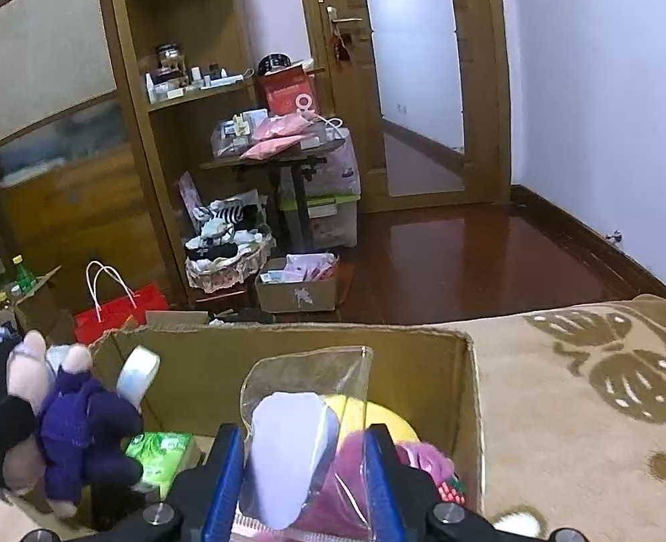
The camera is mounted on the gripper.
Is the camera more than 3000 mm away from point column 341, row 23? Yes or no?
no
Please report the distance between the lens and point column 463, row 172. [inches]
77.0
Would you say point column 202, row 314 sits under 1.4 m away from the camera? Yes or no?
yes
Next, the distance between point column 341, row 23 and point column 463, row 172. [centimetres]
91.8
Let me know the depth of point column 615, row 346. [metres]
0.327
